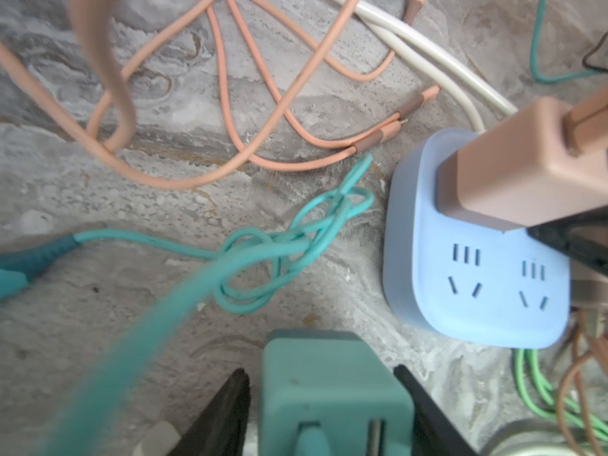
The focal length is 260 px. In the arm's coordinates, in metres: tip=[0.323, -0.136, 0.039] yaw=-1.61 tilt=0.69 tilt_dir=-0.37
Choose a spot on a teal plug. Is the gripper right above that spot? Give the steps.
Teal plug: at (335, 402)
Going straight down, the gripper lands at: (318, 381)
Error right in the image: about -0.004 m
Error up in the image: about 0.005 m, ignoring height (the point only appears below the landing spot because of the viewpoint)
Image right, in the arm's axes = (cos(yaw), sin(yaw)) = (cos(-1.61), sin(-1.61)) = (-0.039, -0.999)
Image up, in the arm's axes = (-sin(yaw), cos(yaw)) = (0.999, -0.039)
Move = error right * image right + error up * image up = -0.004 * (-0.039, -0.999) + 0.005 * (0.999, -0.039) = (0.005, 0.004) m
Target = tip + move = (0.323, -0.136) + (0.005, 0.004) = (0.328, -0.132) m
Distance to move = sqrt(0.005^2 + 0.004^2) = 0.006 m
Lined up (within 0.02 m)? 0.006 < 0.02, so yes
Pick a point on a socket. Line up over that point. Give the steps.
Socket: at (475, 282)
Going straight down, the gripper lands at: (318, 381)
Error right in the image: about 0.075 m
Error up in the image: about 0.033 m
Image right, in the arm's axes = (cos(yaw), sin(yaw)) = (cos(-1.61), sin(-1.61)) = (-0.039, -0.999)
Image up, in the arm's axes = (-sin(yaw), cos(yaw)) = (0.999, -0.039)
Move = error right * image right + error up * image up = 0.075 * (-0.039, -0.999) + 0.033 * (0.999, -0.039) = (0.030, -0.076) m
Target = tip + move = (0.323, -0.136) + (0.030, -0.076) = (0.353, -0.212) m
Distance to move = sqrt(0.030^2 + (-0.076)^2) = 0.082 m
Lined up to begin with (within 0.02 m)? 0.082 >= 0.02, so no
